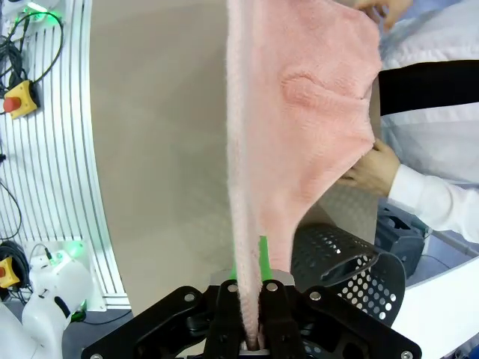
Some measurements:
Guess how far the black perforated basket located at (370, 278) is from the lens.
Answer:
19.8 inches.
